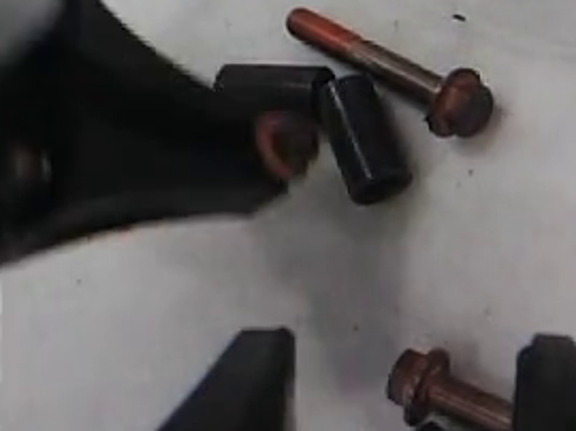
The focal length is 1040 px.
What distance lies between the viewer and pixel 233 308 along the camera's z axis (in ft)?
0.995

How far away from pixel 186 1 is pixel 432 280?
0.418 ft

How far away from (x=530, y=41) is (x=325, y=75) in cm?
5.8

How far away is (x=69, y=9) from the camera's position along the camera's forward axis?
0.744 feet

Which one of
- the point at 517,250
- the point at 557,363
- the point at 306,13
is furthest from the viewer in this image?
the point at 306,13

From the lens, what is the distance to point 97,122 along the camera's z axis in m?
0.232

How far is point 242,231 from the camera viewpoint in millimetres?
307

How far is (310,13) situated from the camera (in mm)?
300

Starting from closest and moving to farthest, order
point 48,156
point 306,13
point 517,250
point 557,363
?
point 557,363
point 48,156
point 517,250
point 306,13

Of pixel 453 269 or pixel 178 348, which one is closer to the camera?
pixel 453 269

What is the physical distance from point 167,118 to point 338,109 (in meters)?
0.053

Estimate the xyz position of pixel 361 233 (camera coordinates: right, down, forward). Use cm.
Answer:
(2.0, 0.5, 28.7)

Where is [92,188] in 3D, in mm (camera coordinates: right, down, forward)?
(-41, -6, 225)

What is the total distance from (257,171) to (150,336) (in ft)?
0.253

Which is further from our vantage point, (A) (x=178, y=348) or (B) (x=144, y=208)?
(A) (x=178, y=348)

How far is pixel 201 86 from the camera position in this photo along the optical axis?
255mm

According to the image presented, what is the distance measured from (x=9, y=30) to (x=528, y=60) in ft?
0.498

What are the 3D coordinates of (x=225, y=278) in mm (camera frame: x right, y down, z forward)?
(-18, 18, 307)

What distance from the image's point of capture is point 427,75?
0.273 metres

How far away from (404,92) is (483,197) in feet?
0.119

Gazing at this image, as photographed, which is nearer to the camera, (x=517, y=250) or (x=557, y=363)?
(x=557, y=363)

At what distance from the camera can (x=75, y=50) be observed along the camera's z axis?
0.226 metres

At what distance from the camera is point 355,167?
27.4cm
